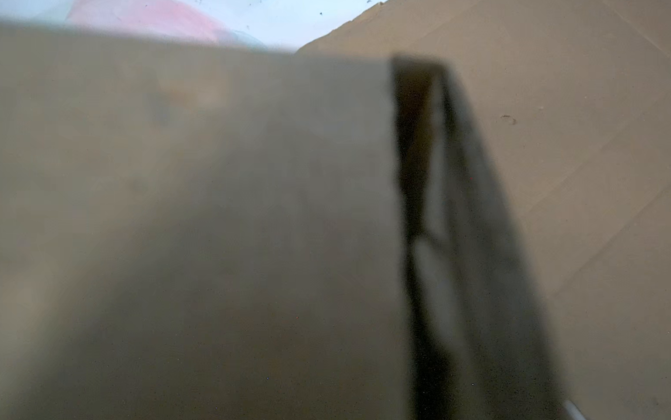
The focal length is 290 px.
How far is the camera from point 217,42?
0.864 ft

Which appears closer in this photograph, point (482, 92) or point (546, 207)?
point (546, 207)

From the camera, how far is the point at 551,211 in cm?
21.4

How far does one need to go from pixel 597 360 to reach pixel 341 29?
0.996 ft

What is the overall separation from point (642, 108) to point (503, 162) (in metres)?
0.135

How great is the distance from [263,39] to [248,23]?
22 mm

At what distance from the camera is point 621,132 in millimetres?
236

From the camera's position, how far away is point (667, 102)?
0.244 meters

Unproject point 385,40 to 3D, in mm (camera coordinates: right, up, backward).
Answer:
(44, 136, -262)

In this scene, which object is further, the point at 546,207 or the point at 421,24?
the point at 421,24

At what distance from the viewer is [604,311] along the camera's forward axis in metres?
0.194

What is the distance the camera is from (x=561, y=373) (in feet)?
0.596

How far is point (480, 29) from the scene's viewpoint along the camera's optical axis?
26.5cm

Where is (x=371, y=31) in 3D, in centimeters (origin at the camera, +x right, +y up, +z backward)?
(3.3, 14.5, -26.6)

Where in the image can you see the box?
(168, 248)

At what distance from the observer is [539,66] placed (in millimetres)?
254

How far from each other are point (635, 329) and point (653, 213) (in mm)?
86

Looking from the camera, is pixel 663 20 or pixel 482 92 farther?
pixel 663 20
